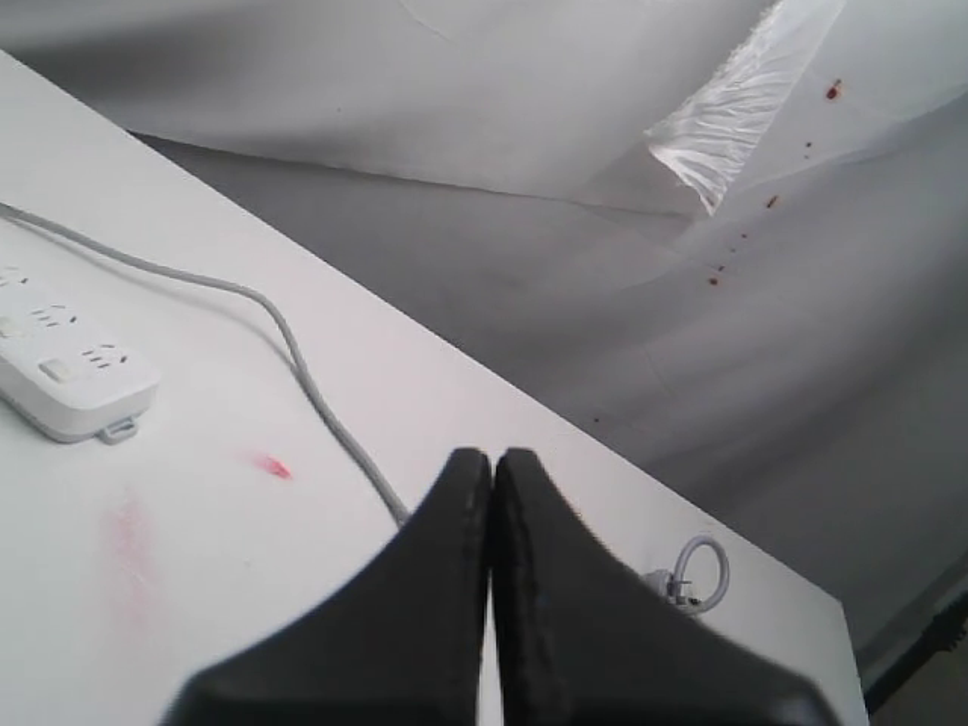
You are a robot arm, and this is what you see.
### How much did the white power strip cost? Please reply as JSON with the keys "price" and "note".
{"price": null, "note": "The photo can't tell what the power strip cost."}

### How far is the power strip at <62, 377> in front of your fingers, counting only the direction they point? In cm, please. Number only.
29

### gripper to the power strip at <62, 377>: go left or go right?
left

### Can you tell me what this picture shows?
A dark two-fingered gripper reaches over a white table with reddish smudges, a white power strip, a grey cable and a small grey looped object, with pale sheeting hanging behind.

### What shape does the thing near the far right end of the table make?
It makes a rounded loop, like a ring.

